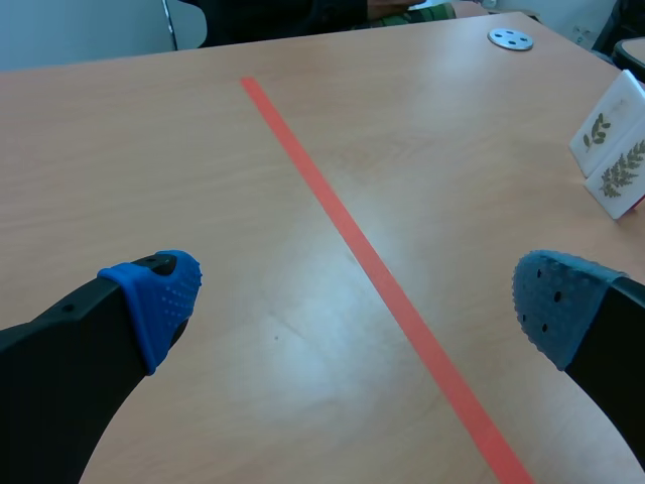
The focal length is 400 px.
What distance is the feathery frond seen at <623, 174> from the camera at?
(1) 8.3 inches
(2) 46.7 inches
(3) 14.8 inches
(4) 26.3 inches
3
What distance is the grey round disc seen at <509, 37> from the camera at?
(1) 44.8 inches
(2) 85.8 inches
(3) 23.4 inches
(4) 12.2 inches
3
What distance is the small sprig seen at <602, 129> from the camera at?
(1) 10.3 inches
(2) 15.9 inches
2
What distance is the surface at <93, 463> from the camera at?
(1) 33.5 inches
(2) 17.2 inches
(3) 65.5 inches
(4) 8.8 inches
4
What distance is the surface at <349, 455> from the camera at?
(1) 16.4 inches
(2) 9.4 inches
2
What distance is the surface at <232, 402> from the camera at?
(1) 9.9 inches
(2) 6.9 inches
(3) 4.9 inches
1
